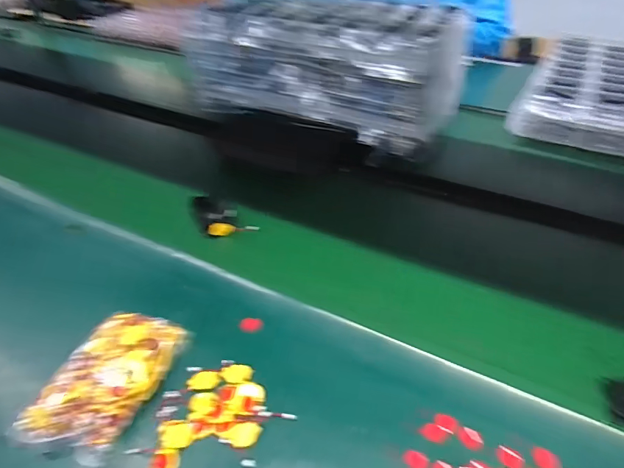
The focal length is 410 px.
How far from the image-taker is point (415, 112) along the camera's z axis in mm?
678

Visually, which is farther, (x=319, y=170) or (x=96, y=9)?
(x=96, y=9)

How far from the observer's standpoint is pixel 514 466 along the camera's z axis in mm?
360

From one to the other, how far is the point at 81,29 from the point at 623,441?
1.745 m

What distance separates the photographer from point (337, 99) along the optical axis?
28.00 inches

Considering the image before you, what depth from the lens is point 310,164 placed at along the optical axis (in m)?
0.763

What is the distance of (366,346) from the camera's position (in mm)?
442

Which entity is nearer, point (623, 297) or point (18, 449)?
point (18, 449)

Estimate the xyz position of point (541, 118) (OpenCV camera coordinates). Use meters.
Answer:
(0.431, -0.217, 0.730)

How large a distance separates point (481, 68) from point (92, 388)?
46.99 inches

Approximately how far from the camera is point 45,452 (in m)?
0.399

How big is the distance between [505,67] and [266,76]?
0.756 m

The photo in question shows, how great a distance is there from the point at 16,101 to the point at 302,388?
1.126 meters

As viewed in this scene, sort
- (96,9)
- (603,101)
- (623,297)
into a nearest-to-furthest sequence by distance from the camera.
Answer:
1. (623,297)
2. (603,101)
3. (96,9)

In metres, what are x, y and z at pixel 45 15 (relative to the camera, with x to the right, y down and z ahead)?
(-0.841, -0.698, 1.358)

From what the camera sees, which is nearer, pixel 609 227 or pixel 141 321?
pixel 141 321

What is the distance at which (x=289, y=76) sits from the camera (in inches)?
29.10

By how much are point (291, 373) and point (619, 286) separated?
56.9 centimetres

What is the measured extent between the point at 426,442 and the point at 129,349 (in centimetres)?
30.8

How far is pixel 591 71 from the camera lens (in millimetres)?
831

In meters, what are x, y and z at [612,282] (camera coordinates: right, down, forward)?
(0.501, 0.080, 0.648)

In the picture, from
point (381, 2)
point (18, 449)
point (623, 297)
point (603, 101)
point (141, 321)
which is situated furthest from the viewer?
point (381, 2)

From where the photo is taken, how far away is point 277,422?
404 millimetres
